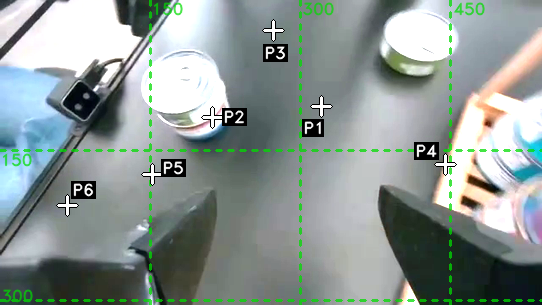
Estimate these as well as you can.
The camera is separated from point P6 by 13.5 in.
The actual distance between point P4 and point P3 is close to 12.1 in.
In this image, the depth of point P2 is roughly 12.6 in.
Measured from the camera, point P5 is 13.8 in away.
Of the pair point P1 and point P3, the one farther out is point P3.
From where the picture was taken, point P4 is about 12.6 in away.
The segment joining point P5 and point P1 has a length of 9.3 in.
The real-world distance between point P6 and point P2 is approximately 8.5 in.
